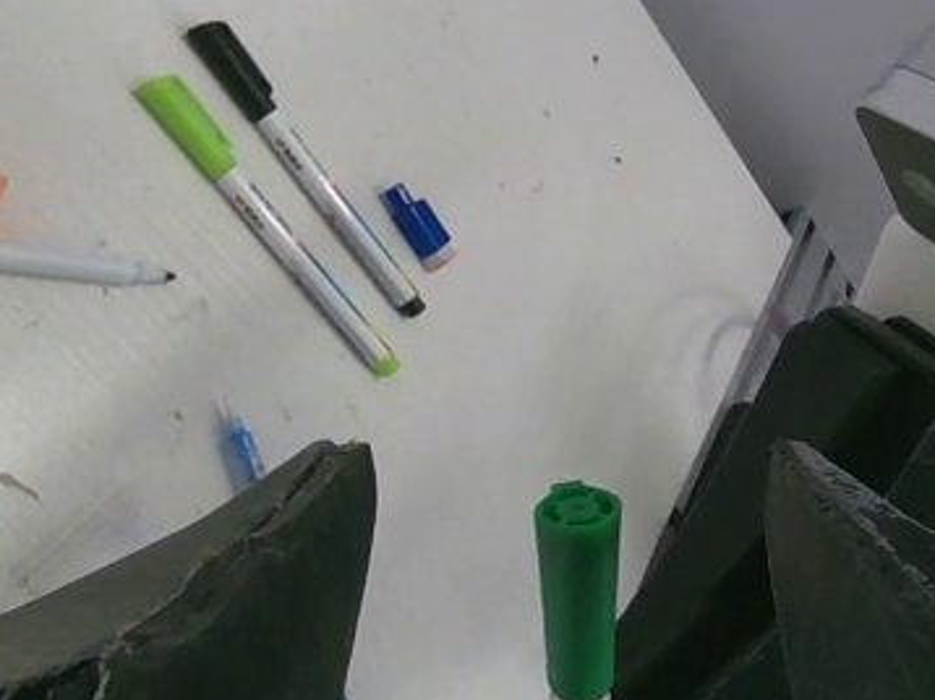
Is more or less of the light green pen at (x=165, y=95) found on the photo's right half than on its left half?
less
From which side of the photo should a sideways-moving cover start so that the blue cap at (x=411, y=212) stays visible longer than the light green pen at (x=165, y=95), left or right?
left
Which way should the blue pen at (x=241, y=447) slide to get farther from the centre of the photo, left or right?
left
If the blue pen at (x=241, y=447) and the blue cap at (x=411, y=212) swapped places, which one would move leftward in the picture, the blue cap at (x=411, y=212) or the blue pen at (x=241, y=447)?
the blue cap
